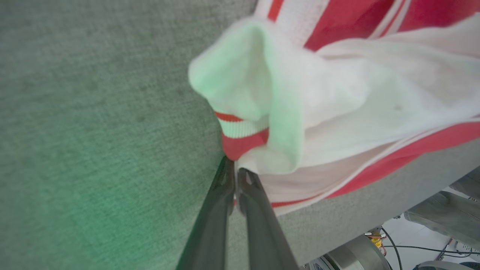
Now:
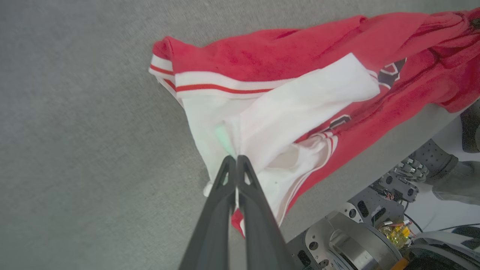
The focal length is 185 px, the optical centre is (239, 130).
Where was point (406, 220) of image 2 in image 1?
[383, 234]
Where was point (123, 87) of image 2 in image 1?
out of view
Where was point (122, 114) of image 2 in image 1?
out of view
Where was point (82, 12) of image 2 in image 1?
out of view
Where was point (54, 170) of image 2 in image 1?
out of view
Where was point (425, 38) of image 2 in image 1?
out of view
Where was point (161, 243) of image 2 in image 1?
[126, 236]
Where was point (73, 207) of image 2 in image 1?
out of view
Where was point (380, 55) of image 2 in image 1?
out of view
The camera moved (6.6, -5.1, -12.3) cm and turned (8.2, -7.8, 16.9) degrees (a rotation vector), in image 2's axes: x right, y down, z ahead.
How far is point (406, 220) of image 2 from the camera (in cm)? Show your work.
Match in image 1: (383, 234)
Lens distortion: too large to triangulate
Depth by eye ≈ 57.3 cm
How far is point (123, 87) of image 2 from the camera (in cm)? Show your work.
Match in image 1: out of view, so can't triangulate
Depth by eye ≈ 19.5 cm
